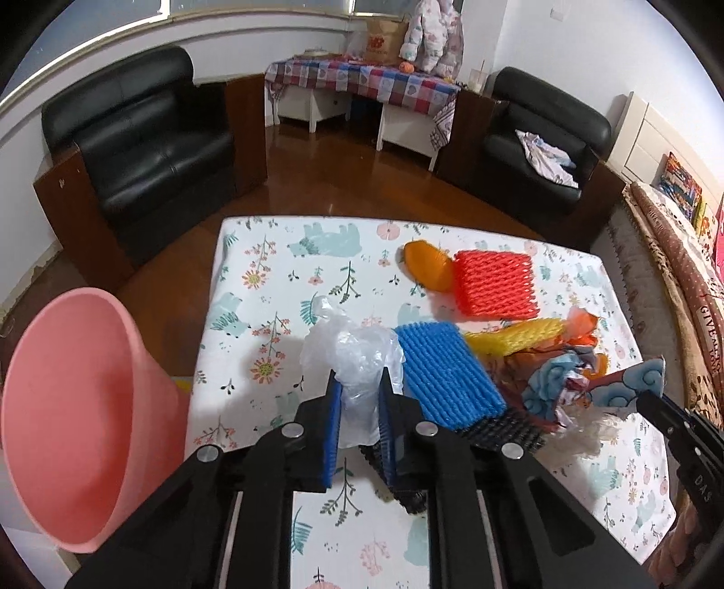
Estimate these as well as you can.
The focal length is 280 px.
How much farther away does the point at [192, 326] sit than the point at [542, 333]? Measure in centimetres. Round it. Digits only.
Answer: 55
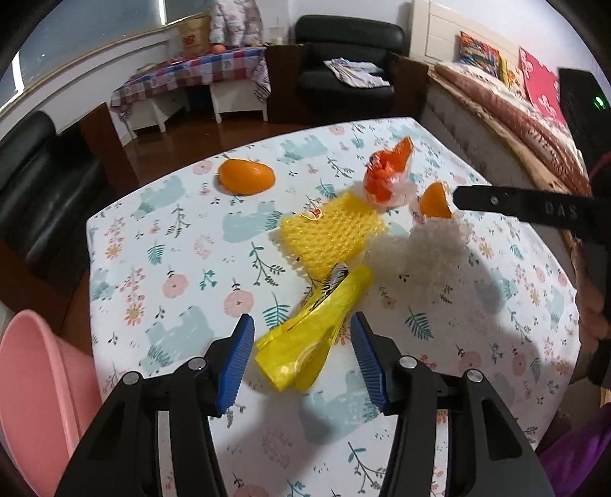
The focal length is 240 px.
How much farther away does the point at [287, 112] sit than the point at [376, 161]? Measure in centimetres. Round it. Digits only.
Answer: 105
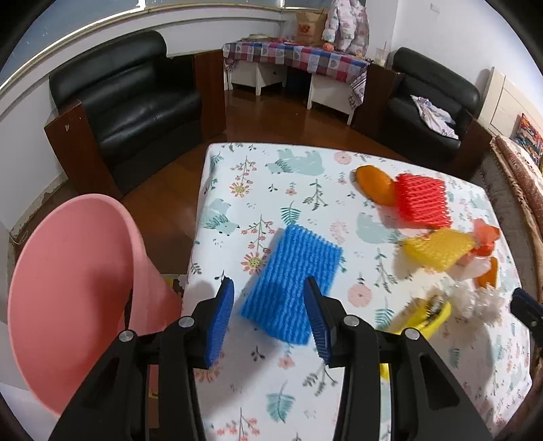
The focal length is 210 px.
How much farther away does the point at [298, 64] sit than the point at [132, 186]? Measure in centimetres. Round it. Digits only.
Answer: 33
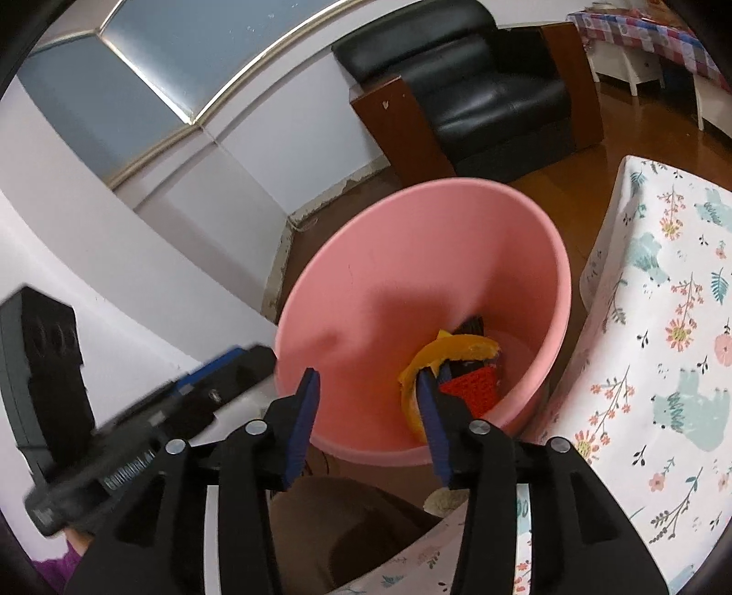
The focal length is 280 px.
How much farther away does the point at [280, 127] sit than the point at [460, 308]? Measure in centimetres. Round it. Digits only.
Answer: 99
